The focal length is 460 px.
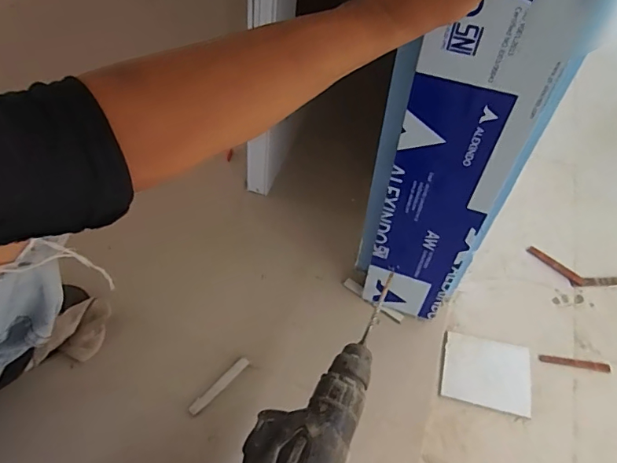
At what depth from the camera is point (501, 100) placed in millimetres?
362

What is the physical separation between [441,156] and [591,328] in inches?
17.04

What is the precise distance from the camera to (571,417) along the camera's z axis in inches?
23.55

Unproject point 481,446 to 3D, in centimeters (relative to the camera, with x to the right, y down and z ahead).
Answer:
(21.2, 26.3, 57.2)

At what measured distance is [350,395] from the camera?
0.450 metres

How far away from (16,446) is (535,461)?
647 mm

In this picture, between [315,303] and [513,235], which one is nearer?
[315,303]

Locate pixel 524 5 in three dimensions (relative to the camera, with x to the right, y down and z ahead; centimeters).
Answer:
(14.4, -15.1, 30.5)

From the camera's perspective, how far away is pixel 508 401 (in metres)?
0.601

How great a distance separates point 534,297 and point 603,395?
151mm

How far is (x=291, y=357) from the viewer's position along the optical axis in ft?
2.086

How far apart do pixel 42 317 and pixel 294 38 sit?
0.280 metres

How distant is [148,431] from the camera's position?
24.08 inches

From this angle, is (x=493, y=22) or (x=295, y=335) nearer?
(x=493, y=22)

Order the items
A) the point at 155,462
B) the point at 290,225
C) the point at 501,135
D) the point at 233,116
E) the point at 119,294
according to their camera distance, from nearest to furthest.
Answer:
the point at 233,116 → the point at 501,135 → the point at 155,462 → the point at 119,294 → the point at 290,225

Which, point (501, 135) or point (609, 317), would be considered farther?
point (609, 317)

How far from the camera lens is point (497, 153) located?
401mm

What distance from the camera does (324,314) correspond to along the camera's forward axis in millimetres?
657

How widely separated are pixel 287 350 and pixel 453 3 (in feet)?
1.581

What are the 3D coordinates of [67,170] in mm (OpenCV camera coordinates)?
(-130, -33, 247)

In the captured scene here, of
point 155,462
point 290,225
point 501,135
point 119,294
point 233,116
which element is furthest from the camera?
point 290,225

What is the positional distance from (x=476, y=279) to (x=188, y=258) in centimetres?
45.0

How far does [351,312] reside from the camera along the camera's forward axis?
2.162 ft
